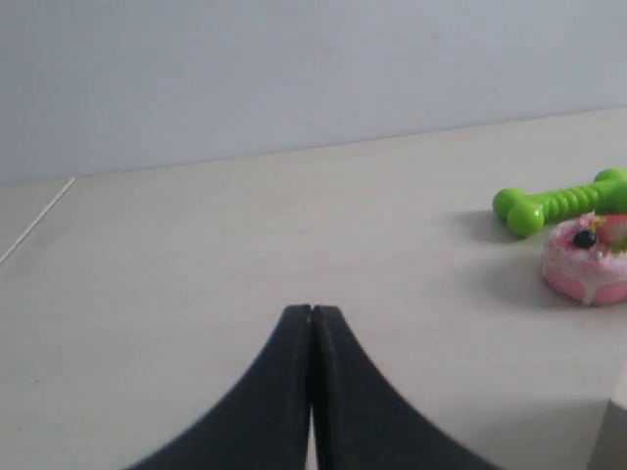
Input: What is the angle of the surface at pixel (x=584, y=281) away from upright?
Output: About 8°
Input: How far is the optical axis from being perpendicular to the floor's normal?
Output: About 34°
